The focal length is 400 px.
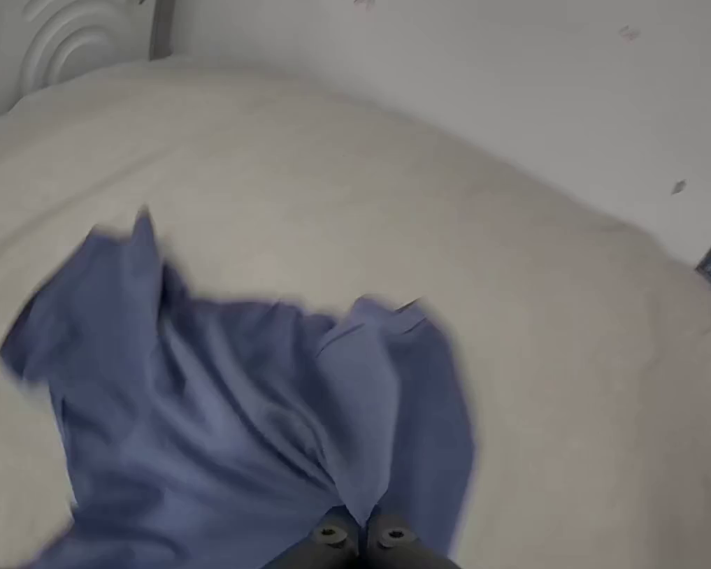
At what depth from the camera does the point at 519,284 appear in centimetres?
47.3

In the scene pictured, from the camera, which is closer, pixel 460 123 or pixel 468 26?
pixel 468 26

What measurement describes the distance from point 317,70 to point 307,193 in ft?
2.381

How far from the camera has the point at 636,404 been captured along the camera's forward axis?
368 millimetres

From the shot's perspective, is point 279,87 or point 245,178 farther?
point 279,87

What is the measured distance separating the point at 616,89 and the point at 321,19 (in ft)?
2.590

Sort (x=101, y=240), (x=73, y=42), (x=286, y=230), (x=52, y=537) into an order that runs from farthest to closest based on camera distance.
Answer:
(x=73, y=42) → (x=286, y=230) → (x=101, y=240) → (x=52, y=537)

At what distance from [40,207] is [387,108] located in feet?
2.932

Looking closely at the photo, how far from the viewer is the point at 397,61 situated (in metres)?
0.952

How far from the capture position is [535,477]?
0.268m

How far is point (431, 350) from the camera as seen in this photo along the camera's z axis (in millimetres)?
322

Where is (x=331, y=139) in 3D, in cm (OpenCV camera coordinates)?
(-4.2, -25.8, 67.6)

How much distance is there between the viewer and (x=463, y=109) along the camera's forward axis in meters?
0.965

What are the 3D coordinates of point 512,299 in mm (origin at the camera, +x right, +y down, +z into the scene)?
(185, 15, 443)

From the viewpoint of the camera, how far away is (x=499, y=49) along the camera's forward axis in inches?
33.65

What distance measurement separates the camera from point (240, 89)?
2.609 feet

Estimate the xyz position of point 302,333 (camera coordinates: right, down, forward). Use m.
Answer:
(-0.040, 0.037, 0.293)

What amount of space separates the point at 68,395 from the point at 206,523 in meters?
0.122

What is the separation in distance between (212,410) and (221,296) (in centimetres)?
12.9

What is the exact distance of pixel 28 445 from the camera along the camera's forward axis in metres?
0.184

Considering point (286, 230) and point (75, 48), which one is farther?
point (75, 48)

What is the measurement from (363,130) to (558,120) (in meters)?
0.532

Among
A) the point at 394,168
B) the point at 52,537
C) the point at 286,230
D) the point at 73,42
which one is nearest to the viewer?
the point at 52,537
